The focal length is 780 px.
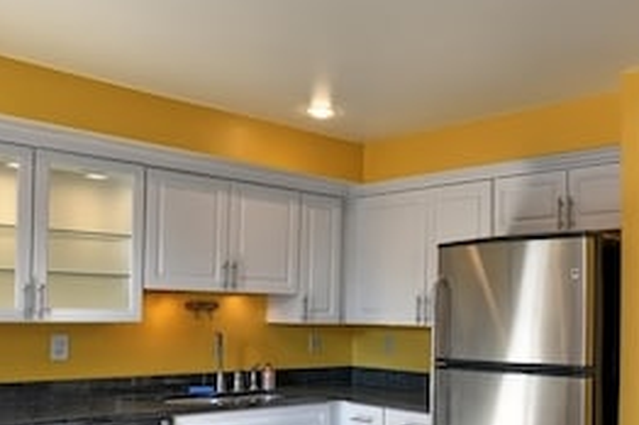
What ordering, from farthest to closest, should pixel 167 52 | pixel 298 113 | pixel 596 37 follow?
pixel 298 113, pixel 167 52, pixel 596 37

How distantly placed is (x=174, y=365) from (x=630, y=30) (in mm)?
2906

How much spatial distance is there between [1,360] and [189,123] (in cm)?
143

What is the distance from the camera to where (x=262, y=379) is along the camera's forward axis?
460 centimetres

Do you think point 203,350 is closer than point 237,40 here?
No

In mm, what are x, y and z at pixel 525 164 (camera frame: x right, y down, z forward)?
(994, -233, 3725)

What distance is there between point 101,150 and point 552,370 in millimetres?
2271

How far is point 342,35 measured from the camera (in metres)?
3.08

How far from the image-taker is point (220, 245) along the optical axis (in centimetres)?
427

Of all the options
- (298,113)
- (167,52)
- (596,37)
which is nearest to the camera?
(596,37)

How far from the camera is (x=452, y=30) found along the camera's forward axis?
2.92m

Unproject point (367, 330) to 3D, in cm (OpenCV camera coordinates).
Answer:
(32, 77, 510)

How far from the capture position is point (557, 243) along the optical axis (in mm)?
3117

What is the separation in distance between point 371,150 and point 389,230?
615 mm

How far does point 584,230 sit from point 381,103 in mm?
1208

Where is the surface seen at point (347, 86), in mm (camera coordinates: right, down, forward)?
(149, -561, 3733)

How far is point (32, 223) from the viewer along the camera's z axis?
3721 millimetres

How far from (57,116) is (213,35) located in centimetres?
97

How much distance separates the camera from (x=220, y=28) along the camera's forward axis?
3.12m

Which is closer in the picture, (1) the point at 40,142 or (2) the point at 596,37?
(2) the point at 596,37

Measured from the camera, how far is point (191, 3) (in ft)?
9.53

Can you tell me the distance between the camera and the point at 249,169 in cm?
438
